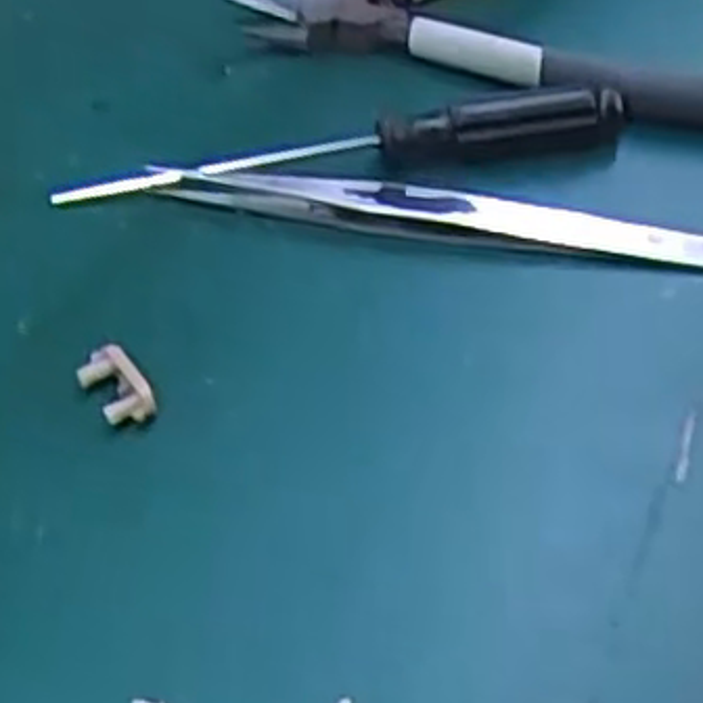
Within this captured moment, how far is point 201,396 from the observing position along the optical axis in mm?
265

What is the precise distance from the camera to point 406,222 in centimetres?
29.3

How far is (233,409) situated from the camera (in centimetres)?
26.4

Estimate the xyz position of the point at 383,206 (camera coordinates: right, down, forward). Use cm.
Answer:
(0.8, -3.3, 29.4)

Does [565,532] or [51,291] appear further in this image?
[51,291]

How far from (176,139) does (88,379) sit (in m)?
0.082

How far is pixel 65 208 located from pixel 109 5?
0.088 metres

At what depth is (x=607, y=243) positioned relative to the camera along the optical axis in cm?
28.9

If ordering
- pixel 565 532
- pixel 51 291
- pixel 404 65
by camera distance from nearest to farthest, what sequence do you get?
1. pixel 565 532
2. pixel 51 291
3. pixel 404 65

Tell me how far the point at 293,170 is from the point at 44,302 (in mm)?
63

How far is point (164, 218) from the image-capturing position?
0.997 ft

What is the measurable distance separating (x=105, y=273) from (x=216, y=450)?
56 mm

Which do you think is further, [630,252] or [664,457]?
[630,252]

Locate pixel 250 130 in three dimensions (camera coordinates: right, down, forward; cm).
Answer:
(-2.4, -5.3, 32.1)

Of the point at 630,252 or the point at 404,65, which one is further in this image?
the point at 404,65

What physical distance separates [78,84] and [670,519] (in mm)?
192

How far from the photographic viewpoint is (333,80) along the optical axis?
336 millimetres

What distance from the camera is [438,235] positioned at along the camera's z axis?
0.293 metres

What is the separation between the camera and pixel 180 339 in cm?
27.5

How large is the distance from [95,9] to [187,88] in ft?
0.155

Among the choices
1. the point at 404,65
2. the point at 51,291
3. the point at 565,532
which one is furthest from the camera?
the point at 404,65

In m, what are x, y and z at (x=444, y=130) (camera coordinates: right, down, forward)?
(0.022, -0.052, 0.309)

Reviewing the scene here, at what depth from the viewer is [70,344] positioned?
0.275m
